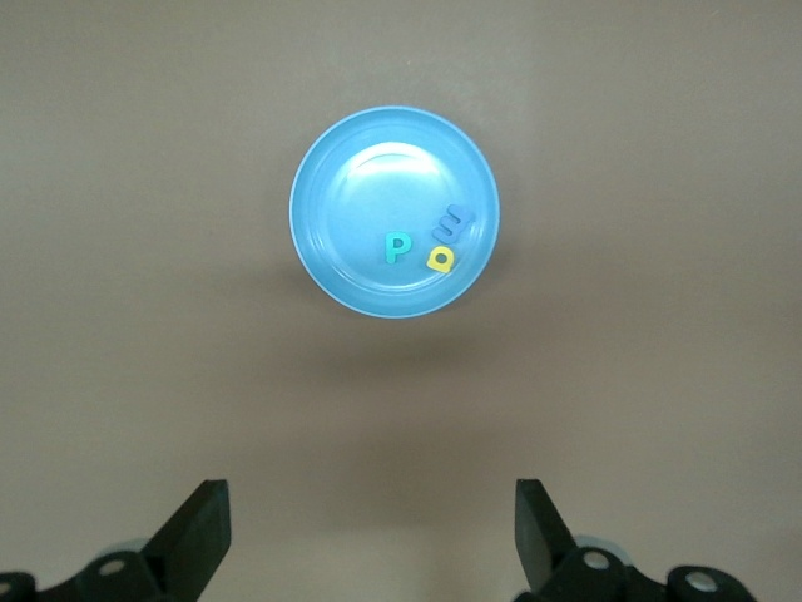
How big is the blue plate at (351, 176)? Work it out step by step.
True span ≈ 19.9 cm
Edge pixels: (288, 213), (499, 213)
Span in pixels = 499 − 288 = 211 px
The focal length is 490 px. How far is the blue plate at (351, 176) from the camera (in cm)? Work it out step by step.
Depth = focal length × true span / span in pixels = 490 × 19.9 / 211 = 46.2 cm
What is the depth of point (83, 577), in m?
0.100
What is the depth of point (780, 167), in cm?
47.6
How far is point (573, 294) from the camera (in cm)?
50.6
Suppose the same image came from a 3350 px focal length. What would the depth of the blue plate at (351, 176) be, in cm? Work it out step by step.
Depth = focal length × true span / span in pixels = 3350 × 19.9 / 211 = 315.9 cm
